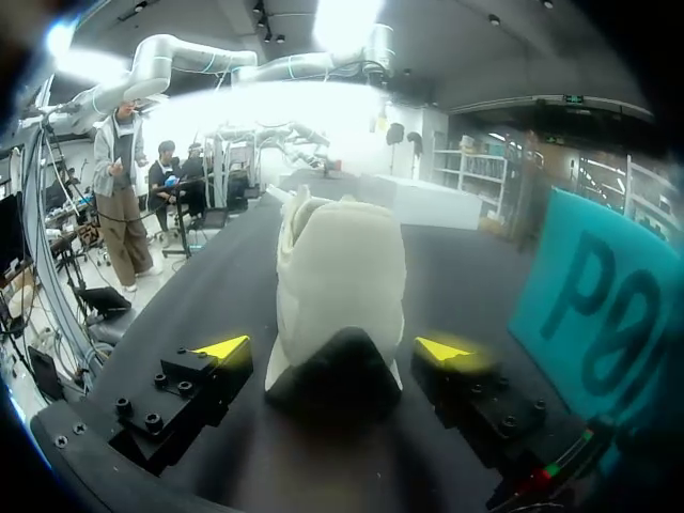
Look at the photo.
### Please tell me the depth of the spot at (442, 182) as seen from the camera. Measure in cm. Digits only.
464.3

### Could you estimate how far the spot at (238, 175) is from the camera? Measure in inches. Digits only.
132.9

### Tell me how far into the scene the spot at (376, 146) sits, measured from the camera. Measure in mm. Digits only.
4279

